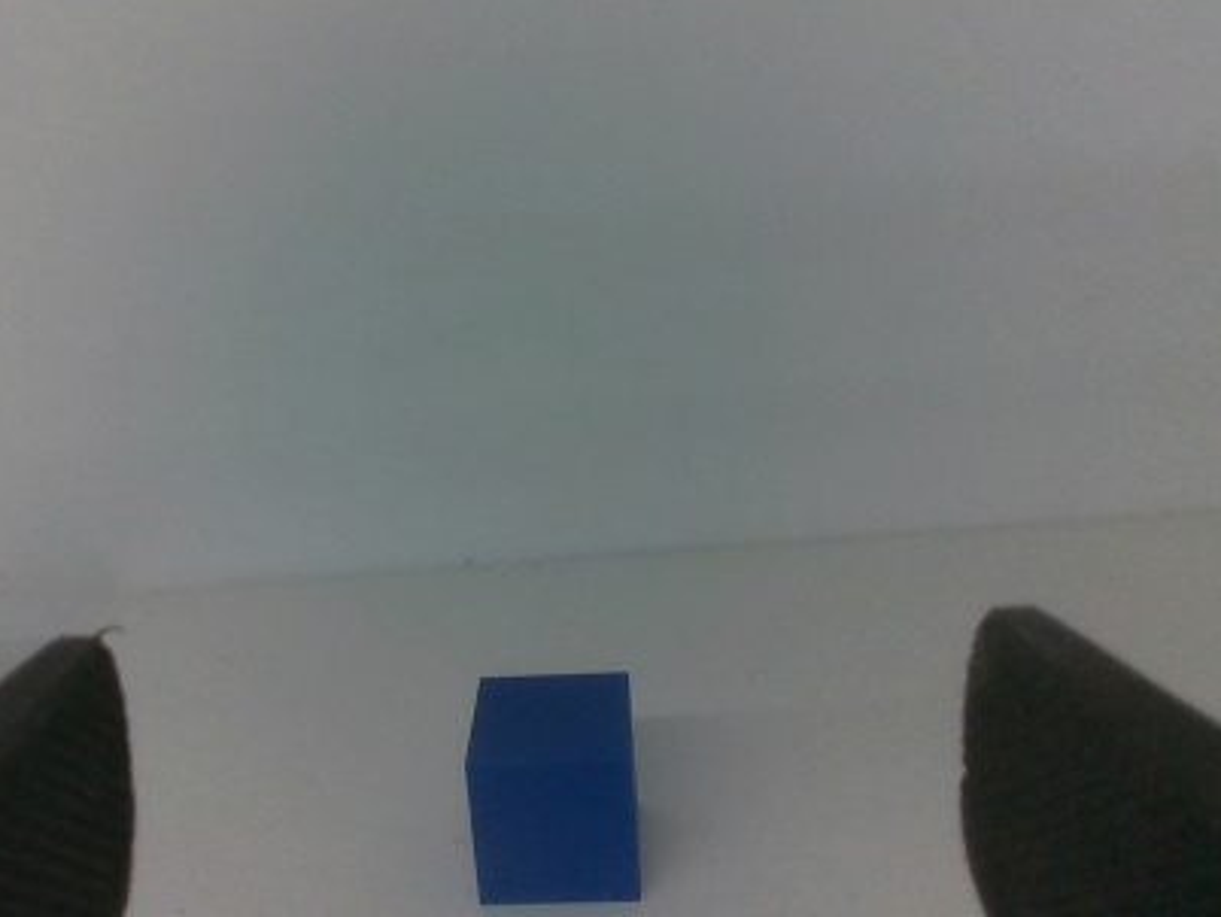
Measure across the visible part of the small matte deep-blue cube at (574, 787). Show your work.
Physical span ~ 4.9 cm
Edge pixels: (470, 793), (633, 785)
Span in pixels = sqrt((633 - 470)**2 + (793 - 785)**2) = 163 px
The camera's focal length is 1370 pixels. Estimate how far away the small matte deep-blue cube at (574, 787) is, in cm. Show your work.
Distance from the camera = focal length * physical span / span in pixels = 1370 * 4.9 / 163 = 41.2 cm
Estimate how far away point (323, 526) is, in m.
0.66
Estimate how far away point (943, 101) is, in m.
0.59
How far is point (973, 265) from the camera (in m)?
0.62
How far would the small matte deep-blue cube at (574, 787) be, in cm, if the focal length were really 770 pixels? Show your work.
Distance from the camera = focal length * physical span / span in pixels = 770 * 4.9 / 163 = 23.1 cm
